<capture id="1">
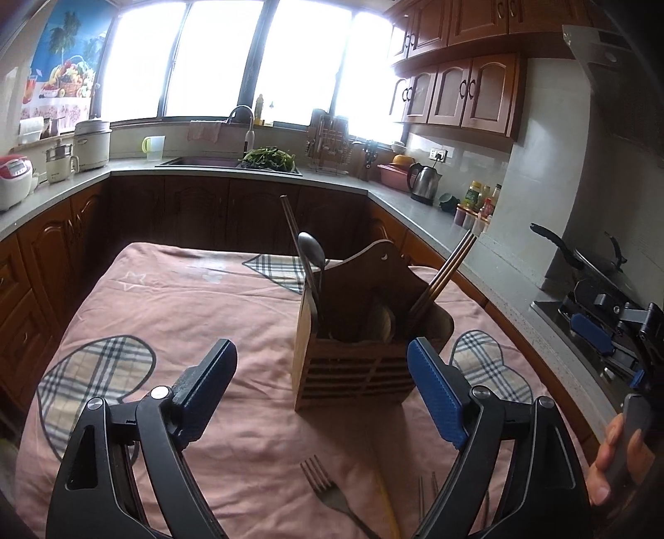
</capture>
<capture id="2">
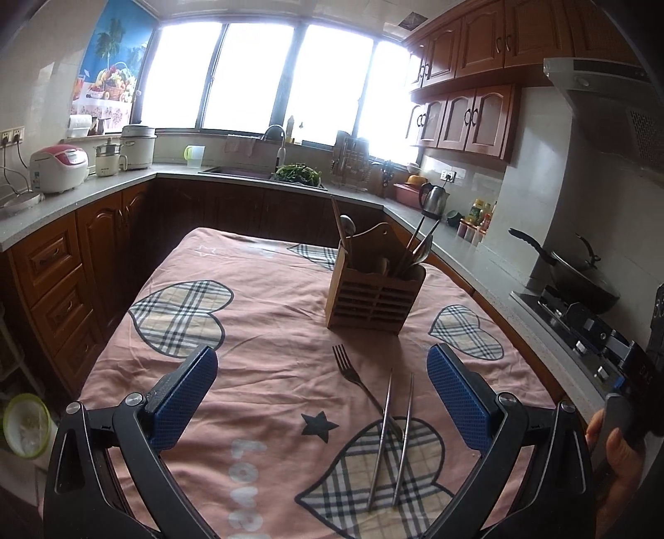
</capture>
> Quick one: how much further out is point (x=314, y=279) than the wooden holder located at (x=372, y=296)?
161 mm
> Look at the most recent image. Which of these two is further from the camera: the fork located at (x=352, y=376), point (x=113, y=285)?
point (x=113, y=285)
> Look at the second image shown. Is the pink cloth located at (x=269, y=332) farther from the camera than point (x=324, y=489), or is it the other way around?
the pink cloth located at (x=269, y=332)
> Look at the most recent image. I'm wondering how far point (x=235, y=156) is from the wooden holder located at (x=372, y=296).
1779 mm
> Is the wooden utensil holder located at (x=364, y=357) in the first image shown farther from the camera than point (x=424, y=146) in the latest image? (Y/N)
N
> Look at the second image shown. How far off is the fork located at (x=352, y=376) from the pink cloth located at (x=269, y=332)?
145 mm
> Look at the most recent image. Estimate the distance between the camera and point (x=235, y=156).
1752 mm
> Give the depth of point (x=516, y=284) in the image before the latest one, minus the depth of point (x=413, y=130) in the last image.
-1092 mm
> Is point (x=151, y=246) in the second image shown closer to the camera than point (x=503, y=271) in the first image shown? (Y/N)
N
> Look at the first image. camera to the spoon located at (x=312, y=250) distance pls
228 mm
